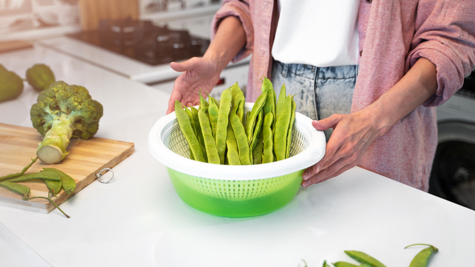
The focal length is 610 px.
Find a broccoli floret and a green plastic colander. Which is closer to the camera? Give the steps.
Broccoli floret: pixel (63, 119), depth ≈ 111.1 cm
Green plastic colander: pixel (235, 179), depth ≈ 84.9 cm
Comparison: 84.9 < 111.1
Closer: green plastic colander
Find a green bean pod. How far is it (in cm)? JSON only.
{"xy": [223, 123], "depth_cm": 99.1}
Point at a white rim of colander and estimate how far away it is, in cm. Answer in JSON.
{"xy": [237, 169], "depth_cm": 84.8}
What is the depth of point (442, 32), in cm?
105.4
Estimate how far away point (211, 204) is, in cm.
91.7
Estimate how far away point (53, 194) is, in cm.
95.5
